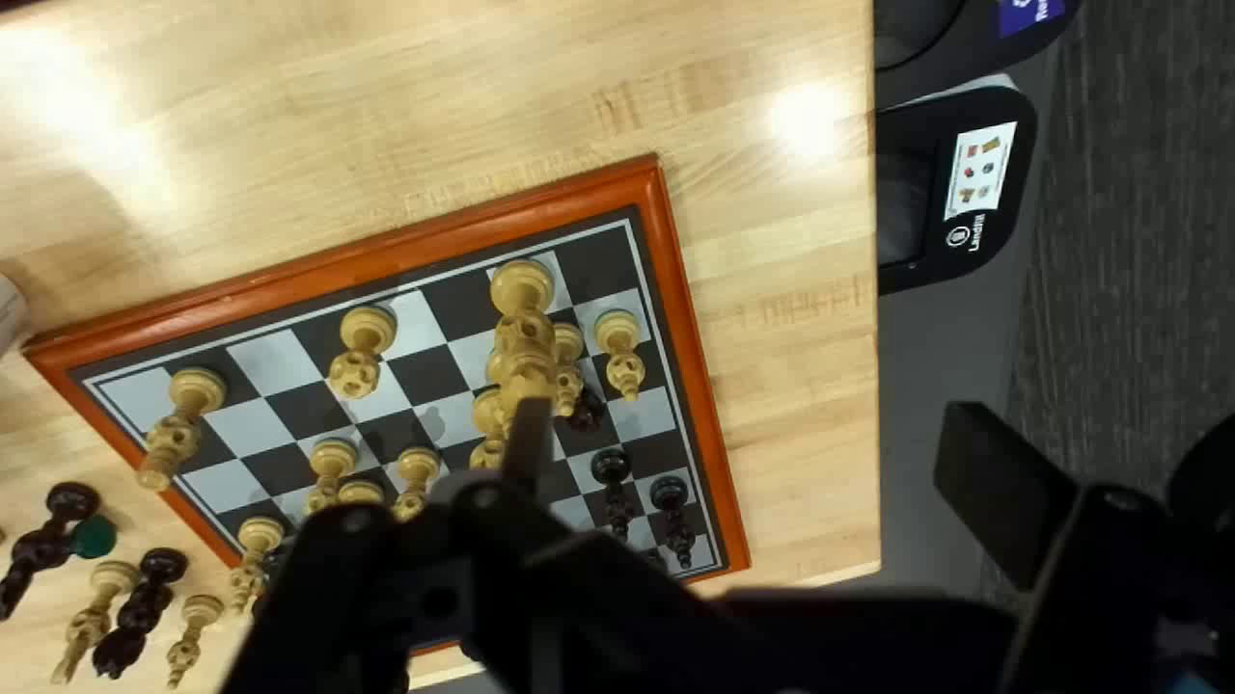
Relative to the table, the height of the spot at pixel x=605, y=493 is 1.3 inches.
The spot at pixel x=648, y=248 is 0.7 inches above the table.
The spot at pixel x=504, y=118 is 0.0 inches above the table.
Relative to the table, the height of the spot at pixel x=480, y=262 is 0.6 inches.
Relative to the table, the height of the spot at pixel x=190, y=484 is 0.7 inches.
